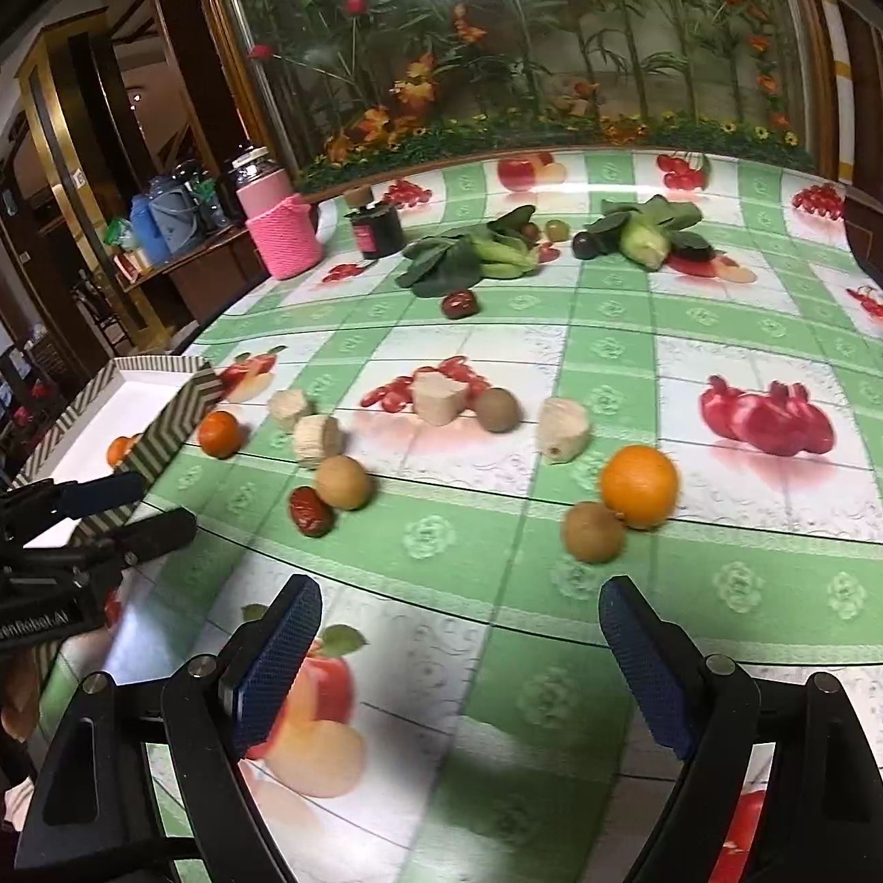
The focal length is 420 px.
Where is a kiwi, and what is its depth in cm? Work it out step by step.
Pixel: (592, 532)
Endpoints: (567, 552), (615, 515)
Apparent span = sqrt((615 - 567)**2 + (552 - 515)**2) = 61 px
Physical span ~ 2.3 cm
Depth = focal length * physical span / apparent span = 420 * 2.3 / 61 = 15.8 cm
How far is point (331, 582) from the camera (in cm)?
17.8
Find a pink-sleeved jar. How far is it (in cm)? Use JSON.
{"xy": [280, 225], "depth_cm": 42.3}
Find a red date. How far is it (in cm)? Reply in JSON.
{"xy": [310, 511], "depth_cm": 19.2}
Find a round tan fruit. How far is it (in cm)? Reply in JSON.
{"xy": [344, 480], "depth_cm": 19.0}
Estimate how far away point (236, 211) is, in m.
1.17
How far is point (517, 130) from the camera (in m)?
0.93
